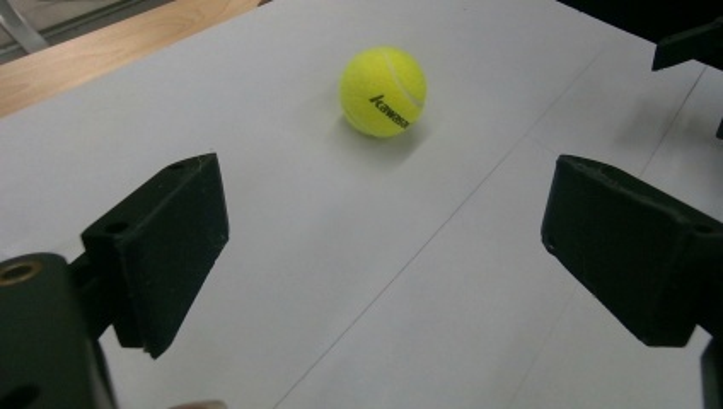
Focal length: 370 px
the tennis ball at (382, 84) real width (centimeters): 6.1
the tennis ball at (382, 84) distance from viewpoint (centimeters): 25.4
